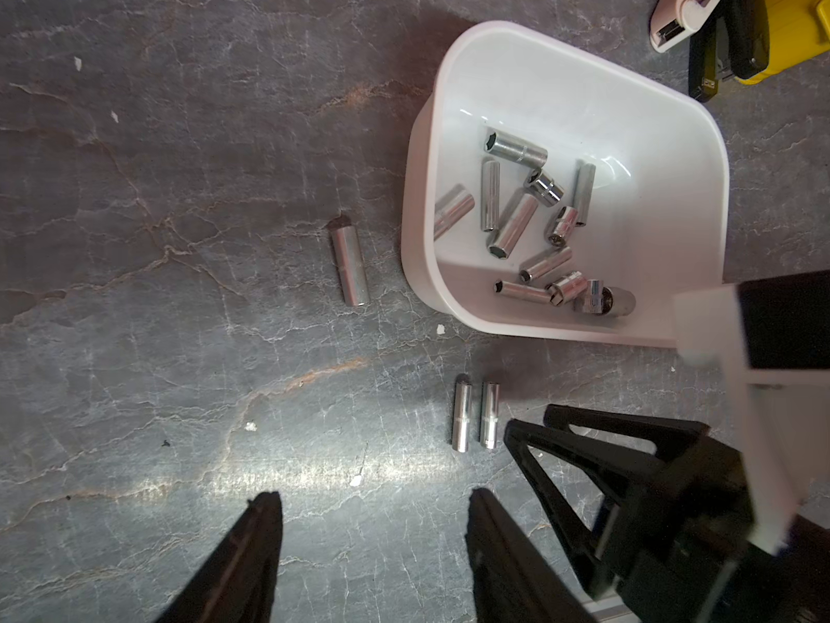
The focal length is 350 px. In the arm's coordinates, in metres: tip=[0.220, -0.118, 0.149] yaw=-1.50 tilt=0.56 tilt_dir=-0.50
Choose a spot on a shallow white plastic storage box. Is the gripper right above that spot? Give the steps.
Shallow white plastic storage box: pixel (660, 215)
Spot straight below the gripper: (304, 391)
Gap right in the image ≈ 0.295 m
Gap up in the image ≈ 0.123 m
Image right, in the arm's axes = (cos(yaw), sin(yaw)) = (cos(-1.50), sin(-1.50)) = (0.071, -0.997)
Image up, in the arm's axes = (-sin(yaw), cos(yaw)) = (0.997, 0.071)
Move = gap right * image right + gap up * image up = 0.295 * (0.071, -0.997) + 0.123 * (0.997, 0.071) = (0.144, -0.285) m
New position = tip + move = (0.220, -0.118) + (0.144, -0.285) = (0.364, -0.403) m
Length of the move = sqrt(0.144^2 + (-0.285)^2) = 0.319 m
Lined up (within 0.02 m)? 0.319 >= 0.02, so no
